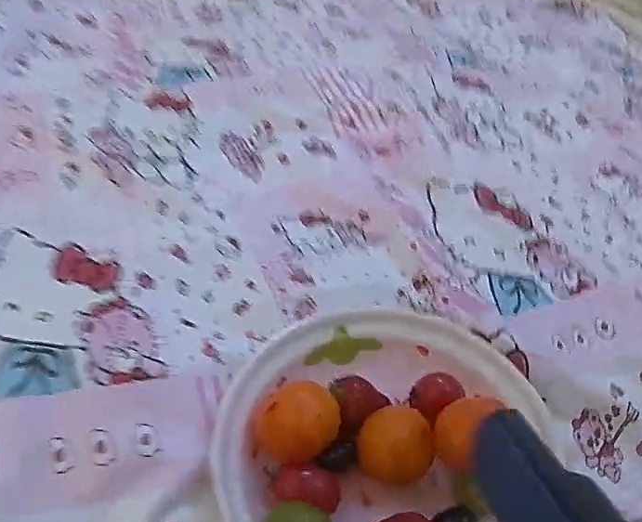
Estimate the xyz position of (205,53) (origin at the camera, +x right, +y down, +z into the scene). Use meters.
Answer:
(-0.117, -0.219, 0.566)

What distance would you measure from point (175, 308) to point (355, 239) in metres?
0.143

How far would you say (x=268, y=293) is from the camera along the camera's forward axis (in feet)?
1.155

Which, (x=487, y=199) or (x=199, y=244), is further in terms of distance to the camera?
(x=487, y=199)

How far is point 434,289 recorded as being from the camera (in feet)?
1.214

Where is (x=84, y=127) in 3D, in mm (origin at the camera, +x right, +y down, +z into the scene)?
(-194, -111, 436)

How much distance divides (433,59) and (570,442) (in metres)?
0.446

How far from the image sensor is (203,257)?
0.368 meters

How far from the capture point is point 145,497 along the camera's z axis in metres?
0.253

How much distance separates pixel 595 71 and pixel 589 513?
795mm

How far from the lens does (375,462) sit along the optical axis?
0.278 meters

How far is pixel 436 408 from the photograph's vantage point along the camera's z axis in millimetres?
316

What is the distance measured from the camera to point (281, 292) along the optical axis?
0.354 m

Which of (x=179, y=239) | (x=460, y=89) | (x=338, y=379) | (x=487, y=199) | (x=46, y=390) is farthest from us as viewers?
(x=460, y=89)

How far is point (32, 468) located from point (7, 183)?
0.219 m

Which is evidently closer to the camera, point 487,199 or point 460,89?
point 487,199

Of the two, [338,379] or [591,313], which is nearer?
[338,379]

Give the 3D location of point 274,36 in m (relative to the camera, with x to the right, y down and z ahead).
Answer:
(-0.048, -0.256, 0.618)

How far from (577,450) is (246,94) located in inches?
16.00

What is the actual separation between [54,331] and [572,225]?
40.5 cm

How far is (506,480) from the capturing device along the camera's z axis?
0.096 meters

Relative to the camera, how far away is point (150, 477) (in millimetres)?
258

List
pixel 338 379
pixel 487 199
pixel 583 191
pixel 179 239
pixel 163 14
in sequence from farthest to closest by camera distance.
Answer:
1. pixel 163 14
2. pixel 583 191
3. pixel 487 199
4. pixel 179 239
5. pixel 338 379
